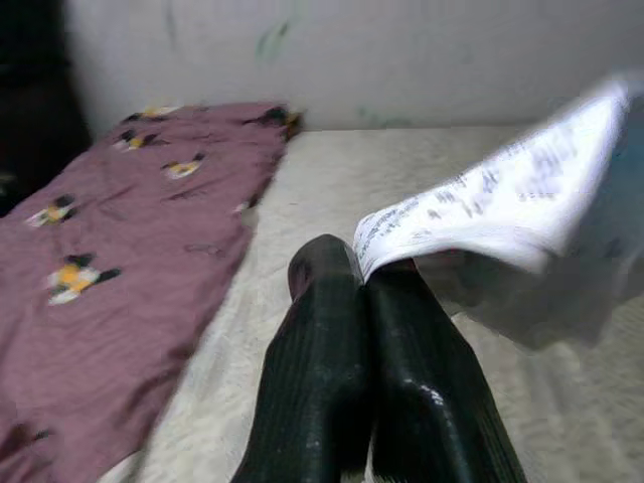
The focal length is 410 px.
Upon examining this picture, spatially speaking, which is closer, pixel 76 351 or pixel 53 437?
pixel 53 437

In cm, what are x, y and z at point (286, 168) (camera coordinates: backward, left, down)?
(-106.7, 8.7, -18.4)

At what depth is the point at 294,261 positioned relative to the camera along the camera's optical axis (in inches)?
3.77

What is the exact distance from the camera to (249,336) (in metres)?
0.60

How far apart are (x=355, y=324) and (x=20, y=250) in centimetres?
94.7

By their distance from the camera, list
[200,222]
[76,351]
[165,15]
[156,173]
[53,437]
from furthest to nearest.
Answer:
[165,15]
[156,173]
[200,222]
[76,351]
[53,437]

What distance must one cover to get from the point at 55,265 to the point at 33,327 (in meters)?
0.17

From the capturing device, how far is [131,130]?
4.047 ft

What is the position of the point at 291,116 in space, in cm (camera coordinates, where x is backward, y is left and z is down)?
(-122.6, 8.5, -36.8)

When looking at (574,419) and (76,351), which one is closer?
(574,419)

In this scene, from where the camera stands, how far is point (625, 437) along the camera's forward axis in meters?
0.44

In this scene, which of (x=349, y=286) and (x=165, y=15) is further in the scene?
(x=165, y=15)

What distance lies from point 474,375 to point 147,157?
3.859 feet

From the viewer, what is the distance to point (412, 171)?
100.4 centimetres

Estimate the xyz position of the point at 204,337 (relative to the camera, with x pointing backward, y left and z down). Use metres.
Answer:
(-0.604, 0.169, 0.145)

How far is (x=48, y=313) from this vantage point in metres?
0.65

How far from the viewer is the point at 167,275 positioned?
70.0cm

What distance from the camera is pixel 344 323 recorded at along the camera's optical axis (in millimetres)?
64

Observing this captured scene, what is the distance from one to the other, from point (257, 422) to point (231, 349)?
0.55 metres

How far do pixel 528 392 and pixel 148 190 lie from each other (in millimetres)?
855

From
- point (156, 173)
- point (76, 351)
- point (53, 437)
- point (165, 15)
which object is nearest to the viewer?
point (53, 437)

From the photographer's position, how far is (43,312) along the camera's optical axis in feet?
2.12

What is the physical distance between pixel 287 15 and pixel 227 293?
866 millimetres
